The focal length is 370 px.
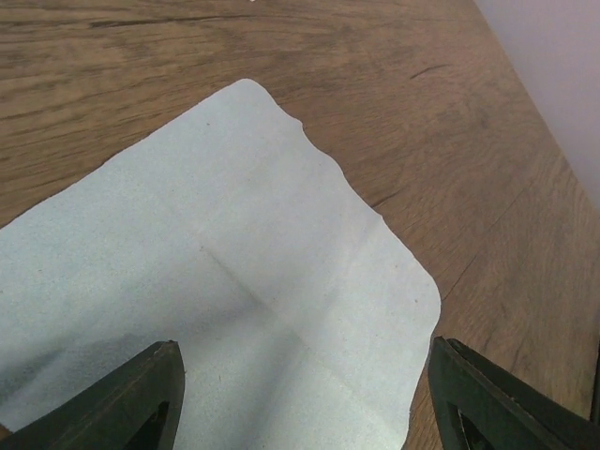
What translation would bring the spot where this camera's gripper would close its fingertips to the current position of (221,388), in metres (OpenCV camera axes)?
(-0.024, 0.011, 0.010)

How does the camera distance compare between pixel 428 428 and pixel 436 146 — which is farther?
pixel 436 146

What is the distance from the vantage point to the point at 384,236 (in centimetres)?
17.2

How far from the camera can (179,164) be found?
0.400 ft

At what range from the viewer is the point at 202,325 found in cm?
10.8

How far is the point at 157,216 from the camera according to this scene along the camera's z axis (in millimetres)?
112

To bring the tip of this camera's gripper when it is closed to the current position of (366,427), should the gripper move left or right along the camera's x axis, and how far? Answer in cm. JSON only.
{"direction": "right", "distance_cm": 2.2}

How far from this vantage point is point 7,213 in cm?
8.9

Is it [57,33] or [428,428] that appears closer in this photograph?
[57,33]

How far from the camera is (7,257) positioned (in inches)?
3.42

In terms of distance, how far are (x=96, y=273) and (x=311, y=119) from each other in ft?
0.369

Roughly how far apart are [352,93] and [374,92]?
0.021 meters

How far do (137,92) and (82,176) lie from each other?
1.44 inches

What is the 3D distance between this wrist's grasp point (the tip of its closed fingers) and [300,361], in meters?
0.031

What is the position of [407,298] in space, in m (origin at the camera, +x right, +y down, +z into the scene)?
(0.047, 0.032, 0.167)

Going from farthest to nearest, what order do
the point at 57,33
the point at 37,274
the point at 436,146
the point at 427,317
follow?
the point at 436,146 → the point at 427,317 → the point at 57,33 → the point at 37,274

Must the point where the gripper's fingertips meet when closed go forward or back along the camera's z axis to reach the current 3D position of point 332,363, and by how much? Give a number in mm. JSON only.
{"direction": "forward", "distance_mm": 37}

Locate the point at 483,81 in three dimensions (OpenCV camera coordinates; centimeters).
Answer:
(16.2, -13.3, 32.9)

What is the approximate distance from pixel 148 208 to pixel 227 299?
1.45 inches

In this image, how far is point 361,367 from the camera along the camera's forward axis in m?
0.139

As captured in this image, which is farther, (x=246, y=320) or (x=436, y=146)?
(x=436, y=146)

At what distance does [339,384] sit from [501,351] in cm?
11.8

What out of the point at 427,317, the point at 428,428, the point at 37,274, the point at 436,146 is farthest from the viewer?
the point at 436,146

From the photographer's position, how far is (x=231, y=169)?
5.26 inches

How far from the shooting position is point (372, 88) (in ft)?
0.690

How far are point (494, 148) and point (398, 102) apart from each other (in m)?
0.117

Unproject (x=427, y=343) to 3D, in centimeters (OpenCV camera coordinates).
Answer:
(5.6, 5.2, 16.5)
